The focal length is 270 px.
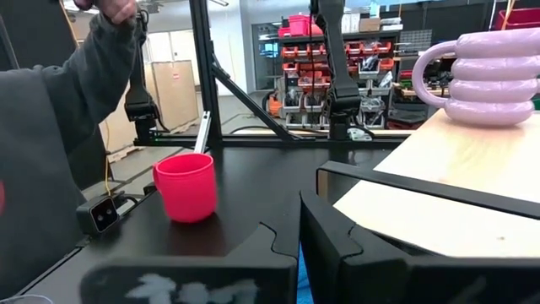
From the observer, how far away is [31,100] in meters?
0.439

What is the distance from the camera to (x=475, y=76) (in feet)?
1.028

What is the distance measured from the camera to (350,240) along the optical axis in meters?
0.064

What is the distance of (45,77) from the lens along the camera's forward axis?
0.480 m

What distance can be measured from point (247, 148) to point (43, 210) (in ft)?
1.504

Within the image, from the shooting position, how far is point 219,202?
487 mm

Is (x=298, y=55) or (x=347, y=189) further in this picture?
(x=298, y=55)

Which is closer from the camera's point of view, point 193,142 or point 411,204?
point 411,204

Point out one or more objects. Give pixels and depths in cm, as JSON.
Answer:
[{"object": "red mug", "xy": [186, 187], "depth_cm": 39.9}]

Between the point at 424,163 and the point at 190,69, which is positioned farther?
the point at 190,69

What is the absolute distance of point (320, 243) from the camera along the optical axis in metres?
0.073

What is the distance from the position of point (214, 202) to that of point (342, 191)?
0.986 ft

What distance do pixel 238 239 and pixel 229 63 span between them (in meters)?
4.707

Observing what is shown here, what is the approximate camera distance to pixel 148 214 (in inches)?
18.16

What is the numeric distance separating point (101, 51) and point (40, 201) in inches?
10.69

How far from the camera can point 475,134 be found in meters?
0.321

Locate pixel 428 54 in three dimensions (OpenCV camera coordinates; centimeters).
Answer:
(20.9, -12.9, 35.7)

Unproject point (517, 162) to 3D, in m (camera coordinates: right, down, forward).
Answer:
(0.219, 0.009, 0.239)
